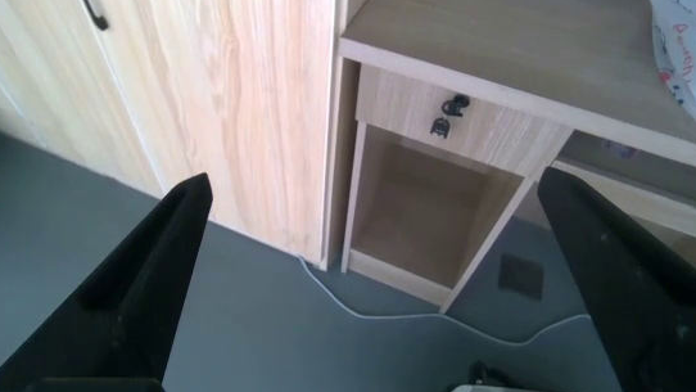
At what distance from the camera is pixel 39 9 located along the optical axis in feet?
2.262

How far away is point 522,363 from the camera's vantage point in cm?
97.9

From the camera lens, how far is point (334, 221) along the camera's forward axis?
0.886 meters

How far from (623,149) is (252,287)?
2.647 feet

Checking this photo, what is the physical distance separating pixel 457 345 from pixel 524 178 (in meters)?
0.512

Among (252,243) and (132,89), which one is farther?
(252,243)

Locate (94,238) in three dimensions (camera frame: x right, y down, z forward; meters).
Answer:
(-0.660, 0.111, 1.072)

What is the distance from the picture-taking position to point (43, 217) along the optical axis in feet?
3.584

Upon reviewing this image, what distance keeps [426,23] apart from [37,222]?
1097 mm

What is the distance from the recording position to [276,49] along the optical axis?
57.9 cm

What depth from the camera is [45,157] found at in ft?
3.964

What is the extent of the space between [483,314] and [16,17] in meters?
1.137

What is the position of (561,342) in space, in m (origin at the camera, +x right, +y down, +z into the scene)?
(0.503, 0.347, 1.015)

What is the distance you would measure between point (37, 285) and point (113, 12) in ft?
2.369

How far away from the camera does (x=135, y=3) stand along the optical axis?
1.984 feet

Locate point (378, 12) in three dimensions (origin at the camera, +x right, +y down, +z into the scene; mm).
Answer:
(39, -246, 576)

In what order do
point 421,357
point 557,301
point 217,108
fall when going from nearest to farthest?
1. point 217,108
2. point 421,357
3. point 557,301

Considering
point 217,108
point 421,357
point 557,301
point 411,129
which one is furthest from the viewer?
point 557,301

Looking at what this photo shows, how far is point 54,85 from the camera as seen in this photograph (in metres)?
0.839

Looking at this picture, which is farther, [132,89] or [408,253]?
[408,253]

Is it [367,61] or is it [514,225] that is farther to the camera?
[514,225]

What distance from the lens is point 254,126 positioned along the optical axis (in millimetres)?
712

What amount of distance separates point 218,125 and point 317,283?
48.8 cm
